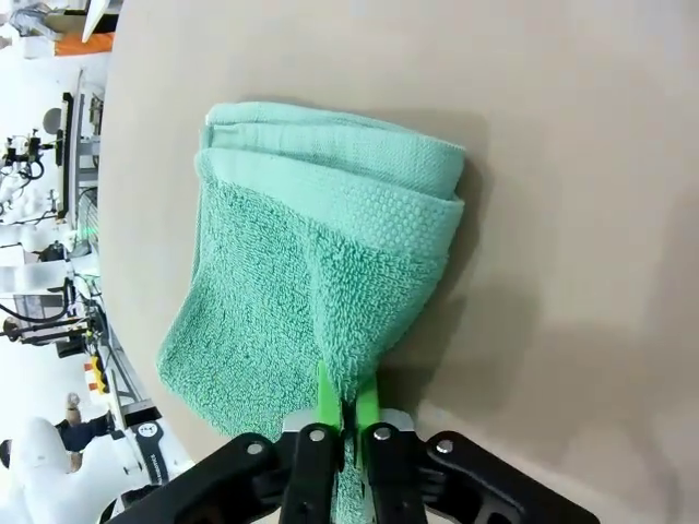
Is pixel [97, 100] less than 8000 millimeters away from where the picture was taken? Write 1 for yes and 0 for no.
1

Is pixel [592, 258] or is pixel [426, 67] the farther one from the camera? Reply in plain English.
It's pixel [426, 67].

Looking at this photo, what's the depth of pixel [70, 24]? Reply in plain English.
I'd say 2732 millimeters.

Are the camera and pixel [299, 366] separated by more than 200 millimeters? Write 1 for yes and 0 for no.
0

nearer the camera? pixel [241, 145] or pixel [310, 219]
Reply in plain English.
Pixel [310, 219] is closer to the camera.

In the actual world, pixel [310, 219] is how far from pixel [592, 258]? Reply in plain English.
Close to 95 millimeters.

